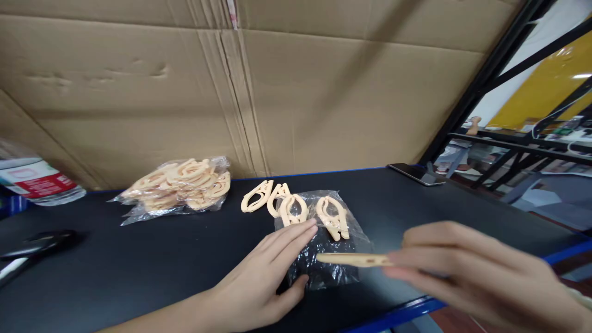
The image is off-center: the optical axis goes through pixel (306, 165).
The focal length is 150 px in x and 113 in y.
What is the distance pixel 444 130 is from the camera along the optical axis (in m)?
0.50

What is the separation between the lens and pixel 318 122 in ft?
1.31

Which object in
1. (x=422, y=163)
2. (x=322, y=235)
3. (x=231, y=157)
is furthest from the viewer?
(x=422, y=163)

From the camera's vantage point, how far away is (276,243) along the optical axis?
0.626 ft

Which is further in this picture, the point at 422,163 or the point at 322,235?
the point at 422,163

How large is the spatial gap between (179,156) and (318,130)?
382mm

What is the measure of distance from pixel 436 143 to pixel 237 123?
67.1cm

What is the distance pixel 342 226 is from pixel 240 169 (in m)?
0.35

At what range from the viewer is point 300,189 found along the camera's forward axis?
671mm

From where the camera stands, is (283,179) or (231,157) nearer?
(231,157)

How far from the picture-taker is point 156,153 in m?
0.37

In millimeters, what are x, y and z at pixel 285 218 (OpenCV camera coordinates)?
(-42, 140, 295)

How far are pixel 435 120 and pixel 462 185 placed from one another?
0.29 metres

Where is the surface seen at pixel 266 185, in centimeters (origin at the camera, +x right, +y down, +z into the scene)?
(-10.8, 7.1, 40.0)

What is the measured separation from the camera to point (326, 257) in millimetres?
176

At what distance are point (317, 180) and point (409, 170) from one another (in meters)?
0.37

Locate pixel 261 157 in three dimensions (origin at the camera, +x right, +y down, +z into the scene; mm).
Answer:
(-132, -34, 426)

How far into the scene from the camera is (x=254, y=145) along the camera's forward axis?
0.40 metres

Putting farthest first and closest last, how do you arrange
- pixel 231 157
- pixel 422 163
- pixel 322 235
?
1. pixel 422 163
2. pixel 231 157
3. pixel 322 235

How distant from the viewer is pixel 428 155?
1.887 feet

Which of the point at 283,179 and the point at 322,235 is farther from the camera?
the point at 283,179

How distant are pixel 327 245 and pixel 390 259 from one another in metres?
0.16

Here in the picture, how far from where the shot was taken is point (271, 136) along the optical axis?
391 millimetres
